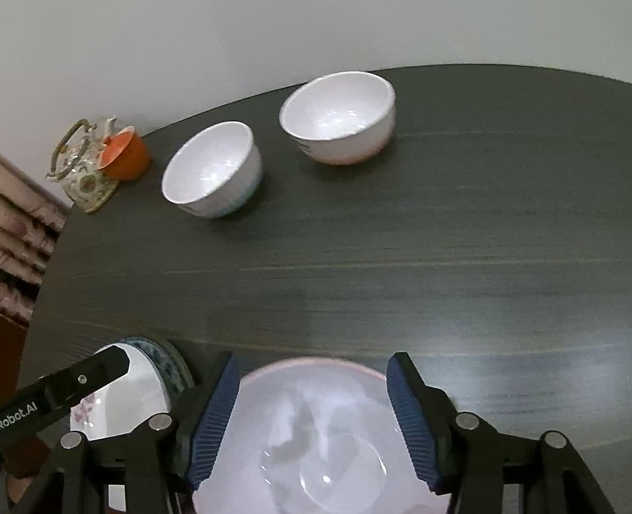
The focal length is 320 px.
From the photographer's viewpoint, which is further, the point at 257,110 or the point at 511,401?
the point at 257,110

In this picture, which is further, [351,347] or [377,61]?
[377,61]

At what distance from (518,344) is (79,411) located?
0.444m

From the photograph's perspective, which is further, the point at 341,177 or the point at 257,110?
the point at 257,110

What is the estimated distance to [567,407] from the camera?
0.546 ft

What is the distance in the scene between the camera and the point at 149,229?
399mm

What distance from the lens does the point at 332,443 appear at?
20.2 cm

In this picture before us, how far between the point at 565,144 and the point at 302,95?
0.975 feet

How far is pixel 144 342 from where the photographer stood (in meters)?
0.278

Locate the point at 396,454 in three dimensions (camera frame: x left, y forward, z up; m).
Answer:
(-0.056, 0.188, -0.136)

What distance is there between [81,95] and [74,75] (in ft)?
0.178

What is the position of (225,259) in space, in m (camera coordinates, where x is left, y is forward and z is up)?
(0.095, 0.328, -0.002)

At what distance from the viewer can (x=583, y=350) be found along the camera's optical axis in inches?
7.06

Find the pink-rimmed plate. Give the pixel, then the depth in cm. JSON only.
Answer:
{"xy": [329, 476], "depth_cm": 19.4}

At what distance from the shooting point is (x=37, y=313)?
0.446 meters

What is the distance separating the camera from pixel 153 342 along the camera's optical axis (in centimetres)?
27.9

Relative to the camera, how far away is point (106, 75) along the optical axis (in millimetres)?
412

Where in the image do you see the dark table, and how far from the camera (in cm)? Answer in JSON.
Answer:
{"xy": [496, 245], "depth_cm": 24.2}

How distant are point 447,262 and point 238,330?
195 mm
